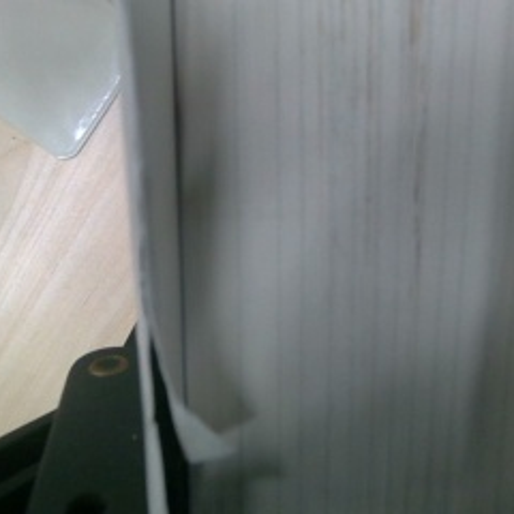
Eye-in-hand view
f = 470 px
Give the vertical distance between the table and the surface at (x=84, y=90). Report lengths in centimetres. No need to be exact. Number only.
0
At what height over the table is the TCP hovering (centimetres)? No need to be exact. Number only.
17
